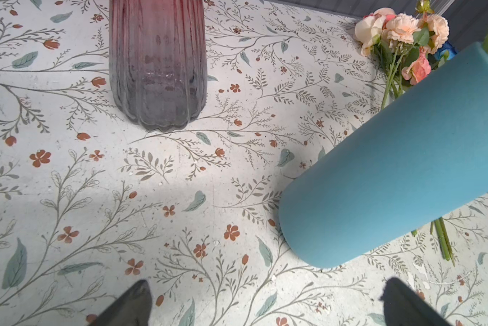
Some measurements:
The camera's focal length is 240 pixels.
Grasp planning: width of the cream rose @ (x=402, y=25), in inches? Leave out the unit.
2.6
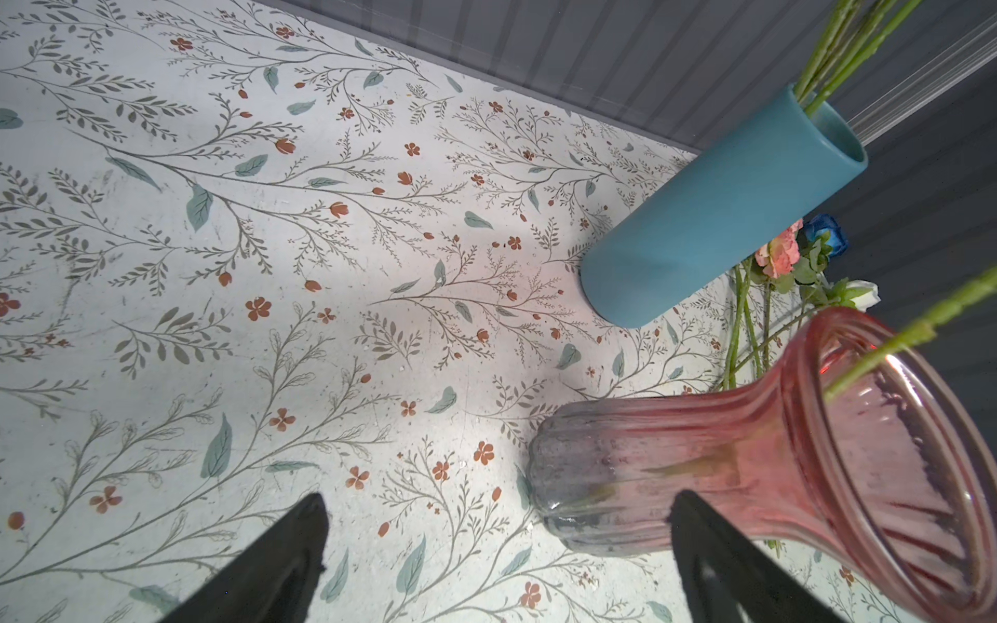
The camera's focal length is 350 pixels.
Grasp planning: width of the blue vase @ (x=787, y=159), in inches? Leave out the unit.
3.2
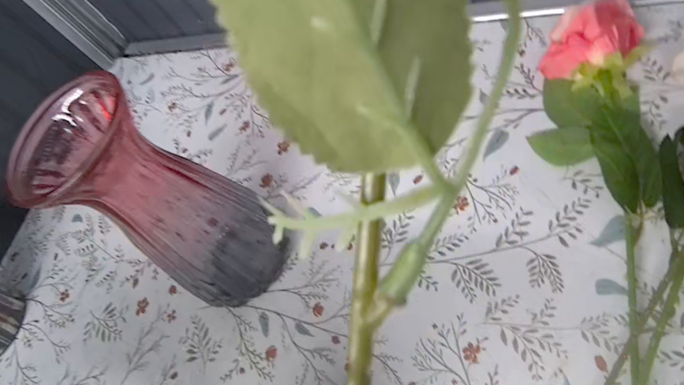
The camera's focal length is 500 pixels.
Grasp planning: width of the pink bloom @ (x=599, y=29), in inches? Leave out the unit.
1.9
